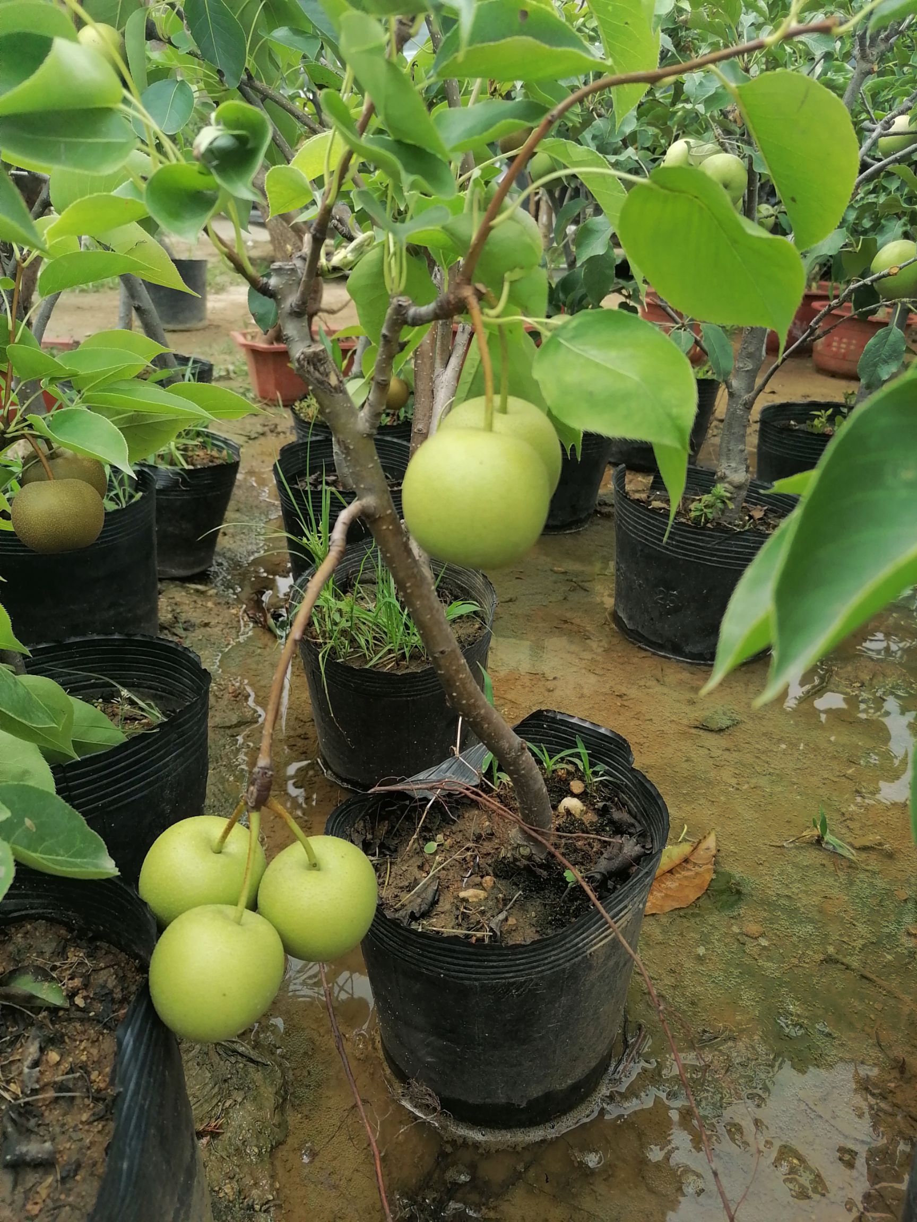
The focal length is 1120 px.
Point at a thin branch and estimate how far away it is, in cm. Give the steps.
Pixel: (600, 87)
Edge pixels: (461, 270), (835, 17)
Size in the image = √((835 − 461)² + (270 − 17)²) = 452 px
True size ≈ 27.4 cm
Depth = focal length × true size ÷ size in the image = 1120 × 27.4 ÷ 452 = 67.9 cm
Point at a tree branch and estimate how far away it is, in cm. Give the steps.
Pixel: (404, 557)
Edge pixels: (271, 269), (536, 826)
Size in the image = √((536 − 271)² + (826 − 269)²) = 617 px
True size ≈ 45.7 cm
Depth = focal length × true size ÷ size in the image = 1120 × 45.7 ÷ 617 = 83.0 cm
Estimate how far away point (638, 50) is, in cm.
80.1
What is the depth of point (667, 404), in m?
0.677
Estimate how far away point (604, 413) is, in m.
0.685
